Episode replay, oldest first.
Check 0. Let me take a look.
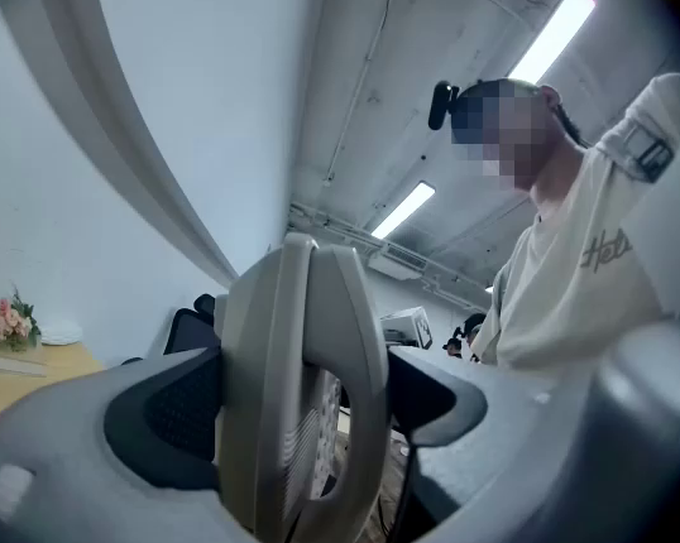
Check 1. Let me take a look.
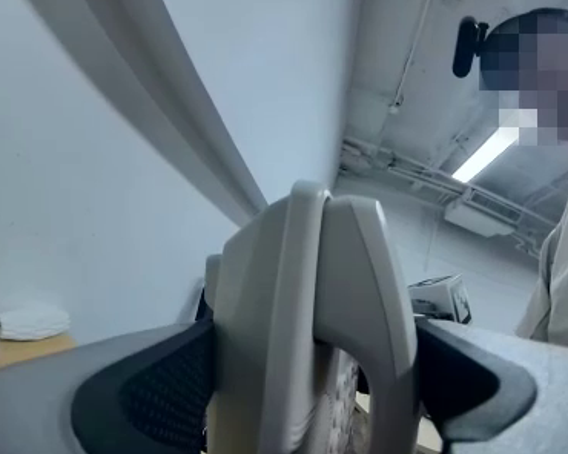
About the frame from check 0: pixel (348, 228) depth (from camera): 131.5 in.
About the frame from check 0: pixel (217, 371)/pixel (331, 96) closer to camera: Pixel (217, 371).
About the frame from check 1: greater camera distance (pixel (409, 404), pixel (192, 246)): Pixel (192, 246).
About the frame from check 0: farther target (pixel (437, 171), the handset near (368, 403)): Pixel (437, 171).
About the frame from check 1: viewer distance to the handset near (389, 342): 3.1 in.
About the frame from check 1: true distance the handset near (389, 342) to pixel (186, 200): 37.5 in.
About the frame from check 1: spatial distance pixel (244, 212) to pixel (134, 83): 38.6 in.
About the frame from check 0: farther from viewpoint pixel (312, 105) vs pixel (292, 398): Pixel (312, 105).
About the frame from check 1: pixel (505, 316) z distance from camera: 100.3 in.
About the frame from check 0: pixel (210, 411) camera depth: 3.2 in.
